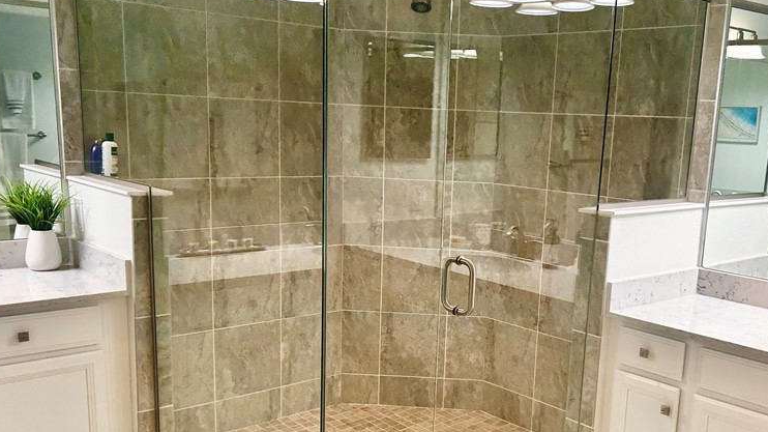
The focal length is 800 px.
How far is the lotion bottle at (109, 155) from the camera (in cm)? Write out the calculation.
Edge pixels: (109, 133), (109, 176)
Physical size ≈ 16.4 cm
Size in the image = 176 − 133 = 43 px
Depth = focal length × physical size / size in the image = 800 × 16.4 / 43 = 305.1 cm
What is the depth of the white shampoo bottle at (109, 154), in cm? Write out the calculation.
Edge pixels: (109, 132), (110, 176)
Physical size ≈ 16.6 cm
Size in the image = √((110 − 109)² + (176 − 132)²) = 44 px
Depth = focal length × physical size / size in the image = 800 × 16.6 / 44 = 301.8 cm
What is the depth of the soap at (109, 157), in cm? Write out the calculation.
Edge pixels: (109, 133), (109, 176)
Physical size ≈ 16.5 cm
Size in the image = 176 − 133 = 43 px
Depth = focal length × physical size / size in the image = 800 × 16.5 / 43 = 307.0 cm
